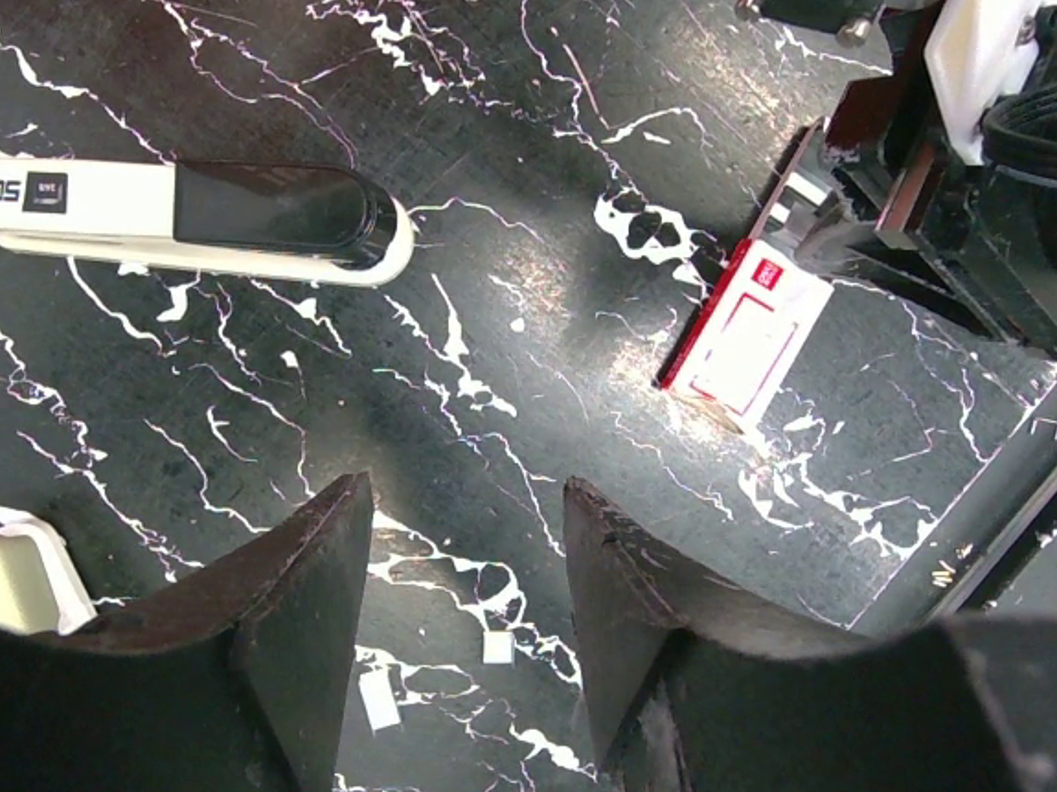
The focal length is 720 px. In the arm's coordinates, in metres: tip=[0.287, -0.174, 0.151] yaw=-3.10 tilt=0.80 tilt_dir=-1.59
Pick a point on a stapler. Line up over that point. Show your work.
Stapler: at (309, 223)
Spot straight below the gripper: (445, 425)
Offset right in the picture ≈ -0.043 m
Offset up in the picture ≈ 0.067 m
Picture right, in the arm's axes = (cos(yaw), sin(yaw)) = (cos(-3.10), sin(-3.10)) = (-0.999, -0.042)
Picture up, in the arm's axes = (-sin(yaw), cos(yaw)) = (0.042, -0.999)
Move = offset right × picture right + offset up × picture up = -0.043 × (-0.999, -0.042) + 0.067 × (0.042, -0.999) = (0.046, -0.065) m
Target = tip + move = (0.287, -0.174) + (0.046, -0.065) = (0.333, -0.239) m
Distance to move = √(0.046² + (-0.065)²) = 0.080 m
Lined up to begin with (within 0.02 m)? 0.080 ≥ 0.02, so no
